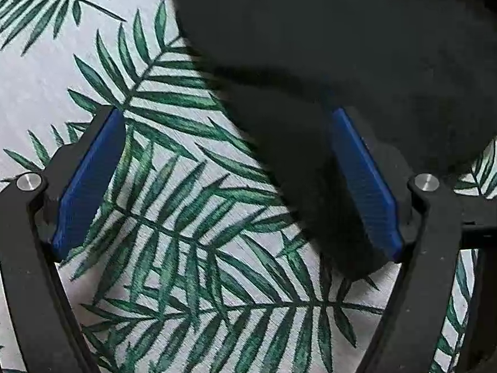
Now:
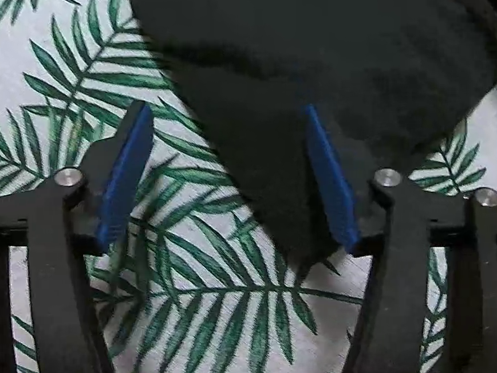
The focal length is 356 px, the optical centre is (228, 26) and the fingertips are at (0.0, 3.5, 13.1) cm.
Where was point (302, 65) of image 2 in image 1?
[336, 78]
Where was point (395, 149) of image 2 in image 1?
[430, 168]
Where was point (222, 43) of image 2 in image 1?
[273, 66]
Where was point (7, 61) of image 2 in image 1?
[48, 74]
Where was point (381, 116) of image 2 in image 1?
[416, 135]
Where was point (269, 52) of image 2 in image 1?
[311, 71]
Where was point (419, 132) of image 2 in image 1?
[452, 152]
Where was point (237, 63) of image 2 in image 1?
[289, 87]
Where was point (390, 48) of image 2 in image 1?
[423, 69]
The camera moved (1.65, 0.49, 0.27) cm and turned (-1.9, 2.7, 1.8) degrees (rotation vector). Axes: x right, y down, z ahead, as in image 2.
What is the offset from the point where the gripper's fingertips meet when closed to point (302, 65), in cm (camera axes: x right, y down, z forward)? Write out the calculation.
Same point in image 1: (336, 78)
Lens distortion: too large to triangulate
Estimated depth ≈ 16.1 cm
Right of the camera = (x - centre x) * depth / focal length = (302 - 228) * 16.1 / 356 = 3.3 cm
Down from the camera = (y - centre y) * depth / focal length = (65 - 26) * 16.1 / 356 = 1.8 cm
From the fingertips = (right, down, depth) - fingertips = (3.3, 1.8, 16.1) - (0.0, 3.5, 13.1) = (3.3, -1.7, 3.0) cm
Would the fingertips close on that exact spot? no
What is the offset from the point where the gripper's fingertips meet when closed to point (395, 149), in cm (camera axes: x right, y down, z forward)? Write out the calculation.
Same point in image 1: (430, 168)
Lens distortion: too large to triangulate
Estimated depth ≈ 14.6 cm
Right of the camera ≈ 7.8 cm
Down from the camera ≈ 5.8 cm
From the fingertips = (right, down, depth) - fingertips = (7.8, 5.8, 14.6) - (0.0, 3.5, 13.1) = (7.8, 2.3, 1.5) cm
Would the fingertips close on that exact spot? no
